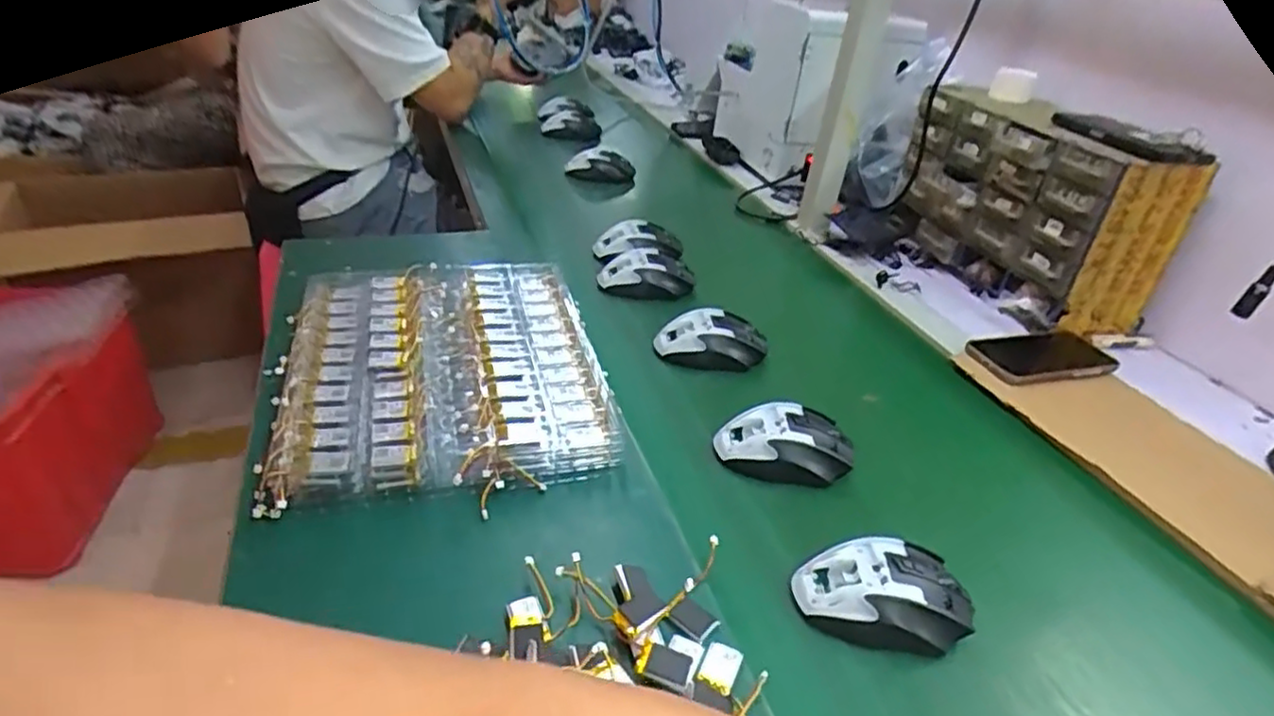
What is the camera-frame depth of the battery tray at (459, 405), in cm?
63.1
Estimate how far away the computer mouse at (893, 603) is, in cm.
46.4
